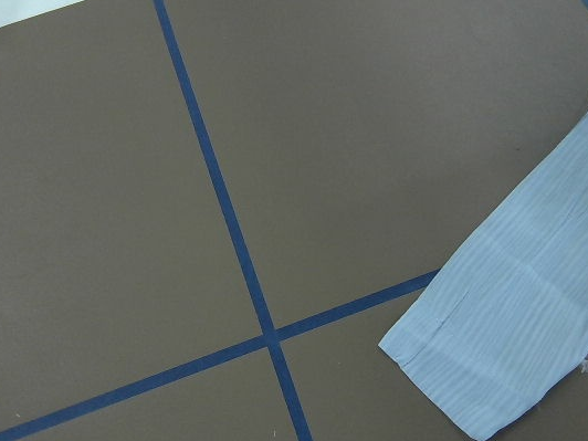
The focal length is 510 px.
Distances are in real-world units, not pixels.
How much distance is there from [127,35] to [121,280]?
10.07 inches

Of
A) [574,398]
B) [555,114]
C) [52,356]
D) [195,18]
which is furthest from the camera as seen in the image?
[195,18]

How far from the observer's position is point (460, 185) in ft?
1.458

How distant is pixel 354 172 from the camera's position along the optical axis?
45.5 cm

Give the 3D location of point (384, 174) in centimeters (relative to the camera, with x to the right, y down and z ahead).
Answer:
(7.9, -4.1, 45.3)

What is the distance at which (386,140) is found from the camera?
465mm

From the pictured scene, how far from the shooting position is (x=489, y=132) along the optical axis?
0.461 metres

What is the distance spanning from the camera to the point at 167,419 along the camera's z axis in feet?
1.274

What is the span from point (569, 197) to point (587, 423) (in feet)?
0.596

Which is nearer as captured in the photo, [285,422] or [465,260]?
[285,422]

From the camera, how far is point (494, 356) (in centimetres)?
38.9

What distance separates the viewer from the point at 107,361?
40.8 centimetres

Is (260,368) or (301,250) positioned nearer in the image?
(260,368)

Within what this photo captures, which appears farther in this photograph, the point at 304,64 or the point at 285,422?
the point at 304,64

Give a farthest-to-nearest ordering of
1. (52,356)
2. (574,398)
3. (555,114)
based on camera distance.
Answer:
(555,114) → (52,356) → (574,398)

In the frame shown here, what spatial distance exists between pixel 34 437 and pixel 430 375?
305 millimetres

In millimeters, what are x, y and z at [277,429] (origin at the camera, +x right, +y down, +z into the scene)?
(-12, 156, 381)

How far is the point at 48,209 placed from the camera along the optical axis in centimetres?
46.0

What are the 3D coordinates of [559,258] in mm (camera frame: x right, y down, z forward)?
(216, 31, 413)

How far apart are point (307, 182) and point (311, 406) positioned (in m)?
0.187

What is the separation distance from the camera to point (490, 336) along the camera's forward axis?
1.296 feet

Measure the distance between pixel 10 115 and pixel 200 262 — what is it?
0.246m

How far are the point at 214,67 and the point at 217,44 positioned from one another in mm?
28
